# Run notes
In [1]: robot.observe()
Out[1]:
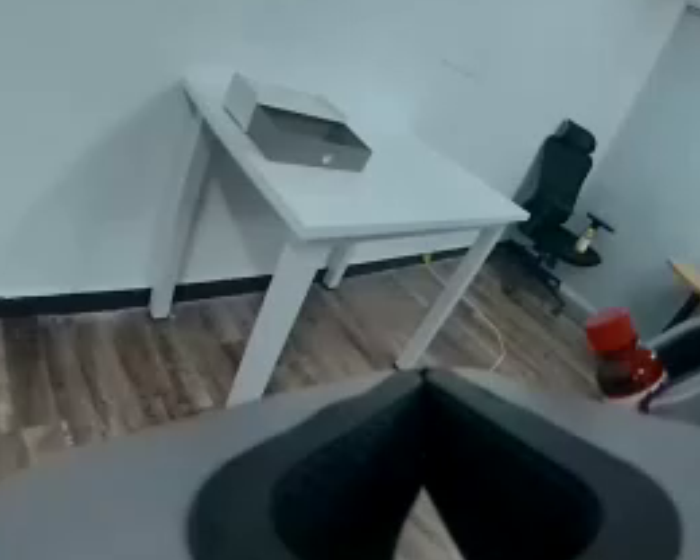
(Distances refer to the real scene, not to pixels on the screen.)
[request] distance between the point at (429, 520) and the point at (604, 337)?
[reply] 3.4 feet
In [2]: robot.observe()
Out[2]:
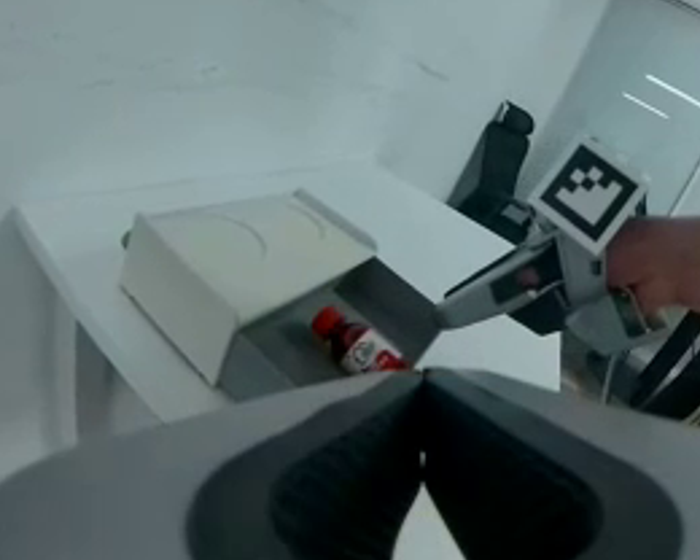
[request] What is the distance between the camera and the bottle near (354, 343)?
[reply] 1.0 feet
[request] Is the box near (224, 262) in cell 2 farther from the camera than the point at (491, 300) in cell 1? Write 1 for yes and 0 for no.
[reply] 0
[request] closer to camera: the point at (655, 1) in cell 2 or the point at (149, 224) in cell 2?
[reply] the point at (149, 224) in cell 2
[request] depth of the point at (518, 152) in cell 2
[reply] 6.8 feet
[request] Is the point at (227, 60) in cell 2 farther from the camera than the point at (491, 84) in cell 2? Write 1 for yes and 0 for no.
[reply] 0
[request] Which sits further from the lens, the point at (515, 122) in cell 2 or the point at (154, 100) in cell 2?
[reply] the point at (515, 122) in cell 2
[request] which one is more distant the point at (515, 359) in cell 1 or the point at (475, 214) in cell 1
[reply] the point at (515, 359) in cell 1
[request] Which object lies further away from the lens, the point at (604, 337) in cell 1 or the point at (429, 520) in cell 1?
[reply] the point at (429, 520) in cell 1
